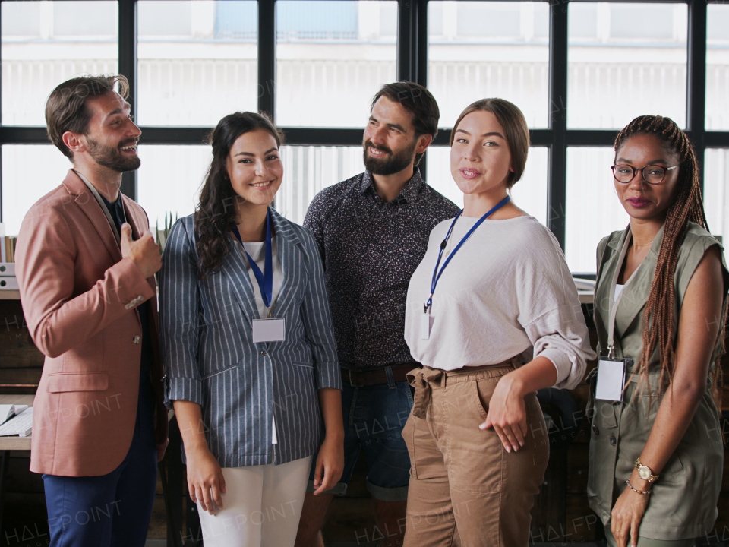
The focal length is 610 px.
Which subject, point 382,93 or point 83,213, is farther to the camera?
point 382,93

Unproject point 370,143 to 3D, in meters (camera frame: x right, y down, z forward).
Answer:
(0.02, -0.43, 1.99)

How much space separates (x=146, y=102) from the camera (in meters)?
3.37

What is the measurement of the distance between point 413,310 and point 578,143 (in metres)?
2.26

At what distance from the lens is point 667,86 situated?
352cm

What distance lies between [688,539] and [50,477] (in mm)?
1571

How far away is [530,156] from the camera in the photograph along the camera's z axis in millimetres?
3427

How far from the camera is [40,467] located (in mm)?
1542

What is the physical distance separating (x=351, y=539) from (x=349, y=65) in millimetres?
2493

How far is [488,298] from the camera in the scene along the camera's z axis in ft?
4.82

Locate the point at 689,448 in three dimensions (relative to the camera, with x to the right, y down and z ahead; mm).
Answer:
(753, 407, 1435)

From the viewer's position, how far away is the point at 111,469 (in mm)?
1580

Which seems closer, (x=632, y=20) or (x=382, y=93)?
(x=382, y=93)

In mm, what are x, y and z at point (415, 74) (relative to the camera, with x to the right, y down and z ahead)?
(284, -1108, 3398)

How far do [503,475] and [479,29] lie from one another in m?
2.78

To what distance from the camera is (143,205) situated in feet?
11.0

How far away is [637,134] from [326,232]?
984 millimetres

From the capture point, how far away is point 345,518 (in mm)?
2891

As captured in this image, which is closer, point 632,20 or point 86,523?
point 86,523

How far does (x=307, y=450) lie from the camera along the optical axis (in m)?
1.62

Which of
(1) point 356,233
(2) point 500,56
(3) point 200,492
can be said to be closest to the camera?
(3) point 200,492

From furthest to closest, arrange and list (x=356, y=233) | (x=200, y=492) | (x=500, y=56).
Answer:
(x=500, y=56) > (x=356, y=233) > (x=200, y=492)

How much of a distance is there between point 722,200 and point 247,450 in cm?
324
